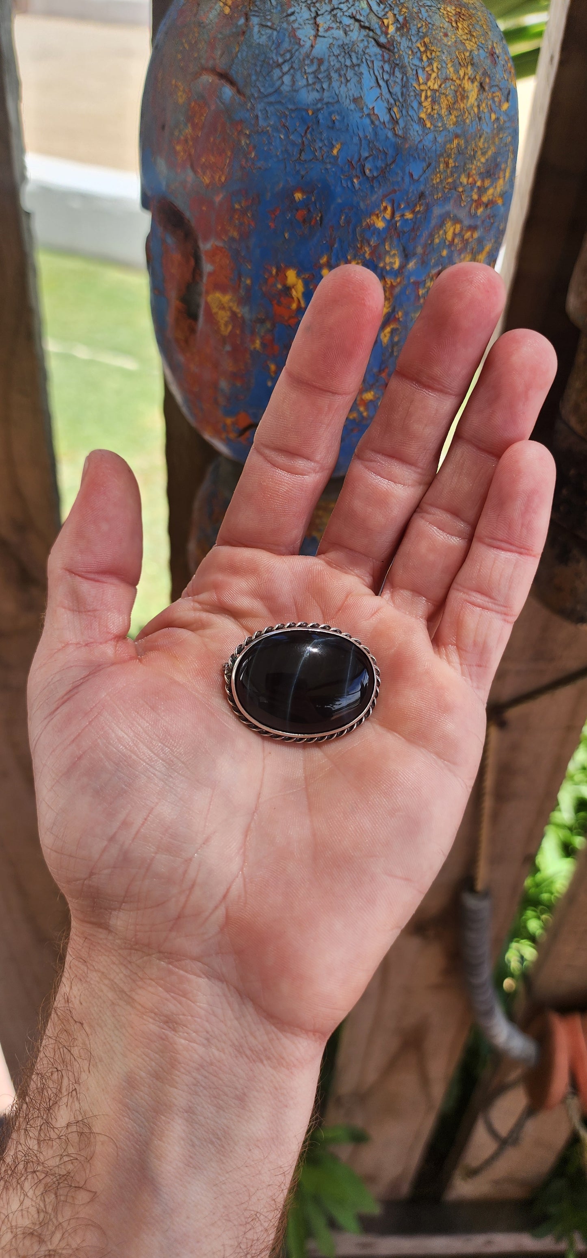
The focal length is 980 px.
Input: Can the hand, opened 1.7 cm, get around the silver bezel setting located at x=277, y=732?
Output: No.
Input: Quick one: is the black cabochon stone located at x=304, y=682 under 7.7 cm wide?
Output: Yes.
